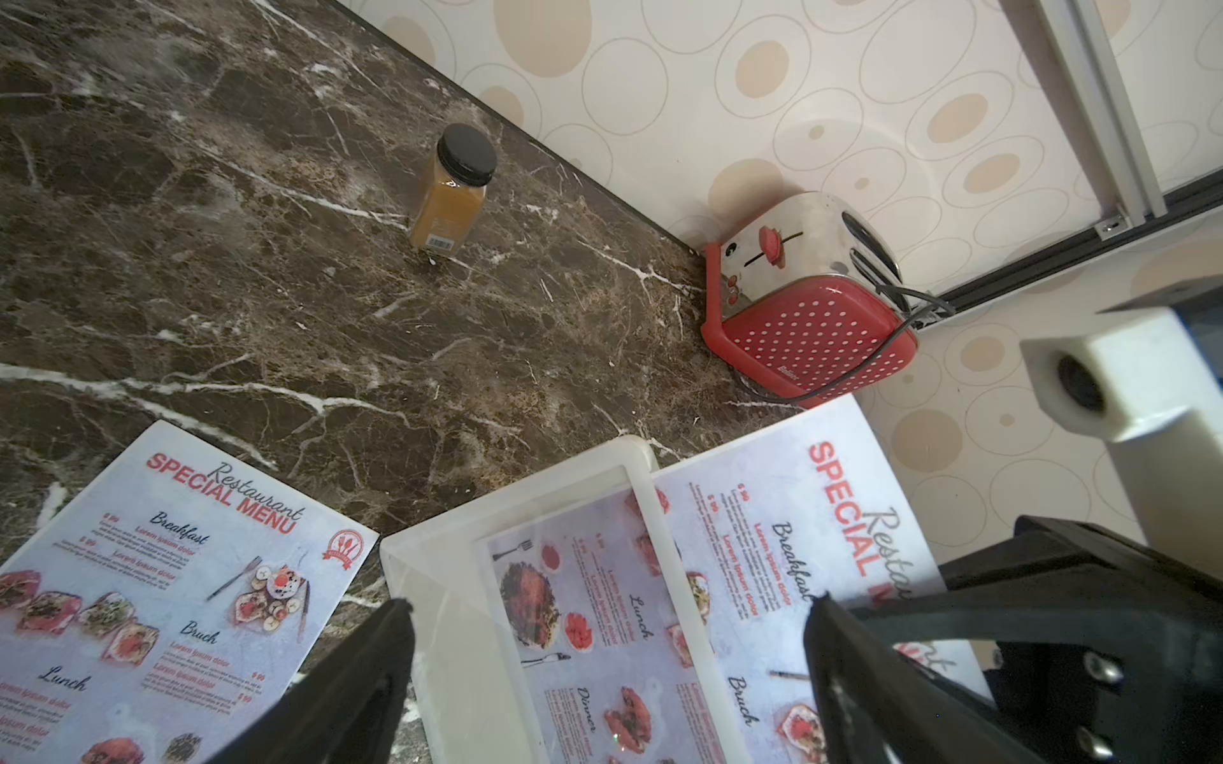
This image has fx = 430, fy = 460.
What's the physical length of the spice jar at [460, 168]?
10.2 centimetres
